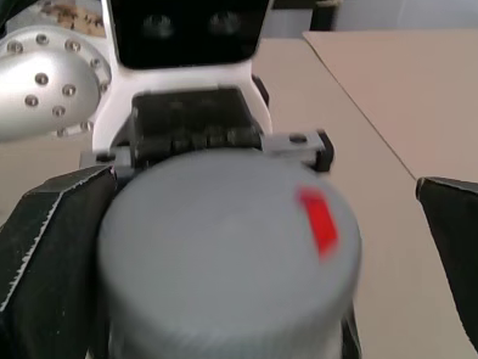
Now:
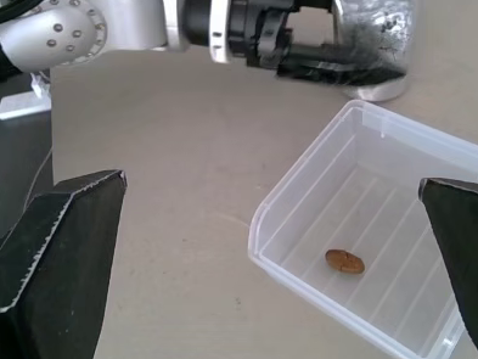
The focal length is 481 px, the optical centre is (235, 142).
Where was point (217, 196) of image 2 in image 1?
out of view
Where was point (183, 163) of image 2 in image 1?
out of view
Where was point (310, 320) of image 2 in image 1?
out of view
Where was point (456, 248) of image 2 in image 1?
on the gripper
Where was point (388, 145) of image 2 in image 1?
out of view
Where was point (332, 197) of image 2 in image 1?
out of view
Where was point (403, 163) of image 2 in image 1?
out of view
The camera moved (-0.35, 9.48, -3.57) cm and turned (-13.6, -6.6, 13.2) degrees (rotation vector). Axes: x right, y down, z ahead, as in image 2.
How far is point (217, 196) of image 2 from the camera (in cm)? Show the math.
Same point in image 1: out of view, so can't triangulate
Depth ~ 29.8 cm
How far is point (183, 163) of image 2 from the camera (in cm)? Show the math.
Same point in image 1: out of view, so can't triangulate
Depth ~ 31.7 cm
